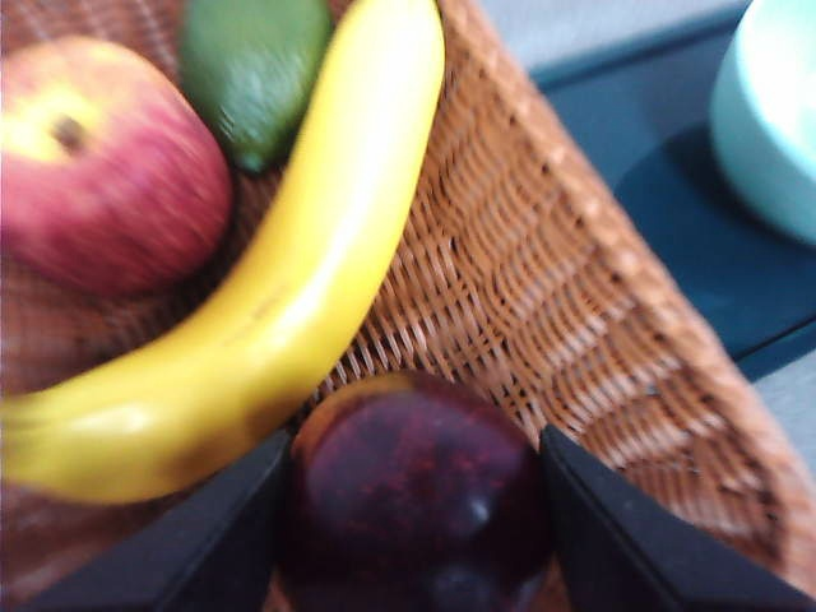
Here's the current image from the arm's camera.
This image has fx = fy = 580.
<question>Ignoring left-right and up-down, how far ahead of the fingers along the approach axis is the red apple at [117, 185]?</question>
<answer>Around 5.2 cm to go.</answer>
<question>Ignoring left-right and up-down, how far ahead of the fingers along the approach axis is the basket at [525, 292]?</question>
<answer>Around 8.2 cm to go.</answer>
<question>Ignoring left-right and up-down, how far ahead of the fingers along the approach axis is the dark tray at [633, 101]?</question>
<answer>Around 17.7 cm to go.</answer>
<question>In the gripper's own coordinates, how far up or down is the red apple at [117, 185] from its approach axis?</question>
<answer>It's 4.7 cm up in the gripper's frame.</answer>
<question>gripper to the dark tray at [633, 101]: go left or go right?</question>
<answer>Confirmed: right.</answer>
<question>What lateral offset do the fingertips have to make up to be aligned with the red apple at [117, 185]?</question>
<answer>Roughly 8.1 cm to the left.</answer>
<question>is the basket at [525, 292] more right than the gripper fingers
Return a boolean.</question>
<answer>True</answer>
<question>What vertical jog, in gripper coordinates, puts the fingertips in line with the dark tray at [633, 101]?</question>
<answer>It's 6.6 cm up.</answer>
